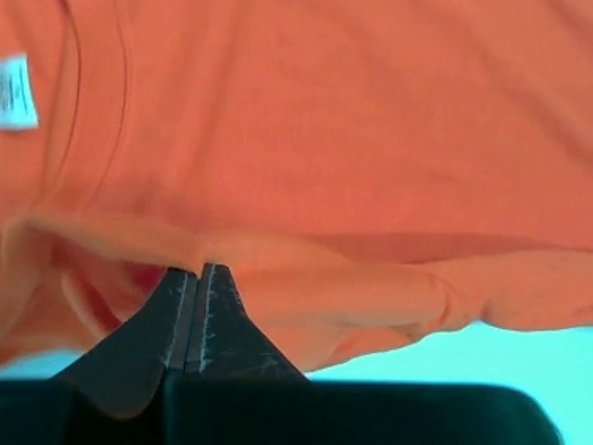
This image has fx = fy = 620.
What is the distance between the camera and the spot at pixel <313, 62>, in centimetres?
29.6 cm
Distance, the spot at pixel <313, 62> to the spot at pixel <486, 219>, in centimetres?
14.0 cm
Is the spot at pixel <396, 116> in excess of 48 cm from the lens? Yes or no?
no
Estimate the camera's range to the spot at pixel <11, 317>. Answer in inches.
9.2 in
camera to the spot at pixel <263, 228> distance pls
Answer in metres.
0.297 m
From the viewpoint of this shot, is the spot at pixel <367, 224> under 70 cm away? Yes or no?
yes
